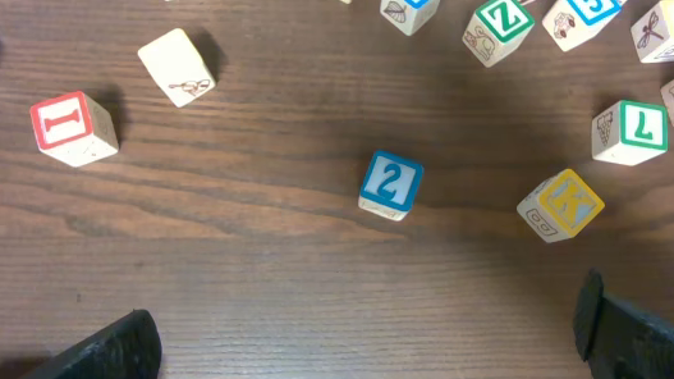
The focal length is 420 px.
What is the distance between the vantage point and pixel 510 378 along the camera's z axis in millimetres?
237

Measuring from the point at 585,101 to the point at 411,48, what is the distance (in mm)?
127

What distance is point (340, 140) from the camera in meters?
0.273

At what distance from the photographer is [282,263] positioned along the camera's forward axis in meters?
0.255

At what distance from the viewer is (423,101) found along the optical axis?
27.9 cm

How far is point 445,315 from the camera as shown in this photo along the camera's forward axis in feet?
0.807

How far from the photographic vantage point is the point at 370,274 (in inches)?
9.94

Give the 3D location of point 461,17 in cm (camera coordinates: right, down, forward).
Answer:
(9.0, -12.5, 29.5)

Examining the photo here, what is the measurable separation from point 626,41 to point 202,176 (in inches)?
12.35

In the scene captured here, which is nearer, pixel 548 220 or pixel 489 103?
pixel 548 220

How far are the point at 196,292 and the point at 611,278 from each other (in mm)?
256

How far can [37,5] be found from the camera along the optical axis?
299 mm

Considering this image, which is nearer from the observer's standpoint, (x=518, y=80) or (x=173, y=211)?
(x=173, y=211)

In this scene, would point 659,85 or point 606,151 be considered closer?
point 606,151

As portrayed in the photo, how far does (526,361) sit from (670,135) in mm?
187

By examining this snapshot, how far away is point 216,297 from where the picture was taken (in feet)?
0.821

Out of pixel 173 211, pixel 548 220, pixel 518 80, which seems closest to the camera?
pixel 548 220

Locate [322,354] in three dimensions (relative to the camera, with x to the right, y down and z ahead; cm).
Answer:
(-0.8, 9.6, 24.2)

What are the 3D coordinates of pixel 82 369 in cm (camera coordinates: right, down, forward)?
(-4.3, 3.0, 7.2)

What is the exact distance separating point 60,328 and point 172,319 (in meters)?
0.063

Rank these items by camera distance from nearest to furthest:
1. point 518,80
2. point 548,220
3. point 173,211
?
point 548,220
point 173,211
point 518,80

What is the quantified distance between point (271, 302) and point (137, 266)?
8.4 centimetres

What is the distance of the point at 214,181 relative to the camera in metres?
0.267
